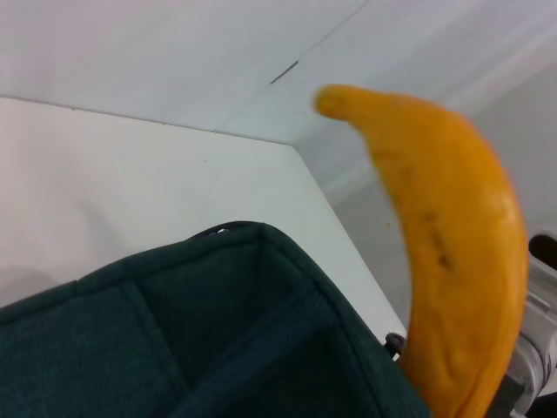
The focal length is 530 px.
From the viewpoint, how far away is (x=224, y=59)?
0.531 meters

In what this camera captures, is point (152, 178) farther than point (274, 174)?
No

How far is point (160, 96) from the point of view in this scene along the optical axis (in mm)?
537

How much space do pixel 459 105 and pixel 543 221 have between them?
1.501ft

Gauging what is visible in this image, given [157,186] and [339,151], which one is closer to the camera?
[157,186]

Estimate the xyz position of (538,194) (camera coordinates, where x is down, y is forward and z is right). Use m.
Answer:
(-0.048, 1.472, 0.729)

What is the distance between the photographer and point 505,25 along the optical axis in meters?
0.885

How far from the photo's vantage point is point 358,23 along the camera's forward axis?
60.7cm

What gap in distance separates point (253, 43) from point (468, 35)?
458 millimetres

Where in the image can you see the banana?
(452, 262)

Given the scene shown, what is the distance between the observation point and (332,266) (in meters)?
0.778

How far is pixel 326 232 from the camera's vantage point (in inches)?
32.88

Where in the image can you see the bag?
(201, 340)

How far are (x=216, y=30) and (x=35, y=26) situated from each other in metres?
0.162

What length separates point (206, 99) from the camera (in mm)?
596

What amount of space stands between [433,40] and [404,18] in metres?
0.145

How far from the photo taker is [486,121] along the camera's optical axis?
1.486 metres

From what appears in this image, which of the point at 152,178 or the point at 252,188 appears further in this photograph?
the point at 252,188

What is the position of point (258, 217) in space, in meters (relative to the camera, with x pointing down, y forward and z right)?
(0.007, 0.671, -0.019)
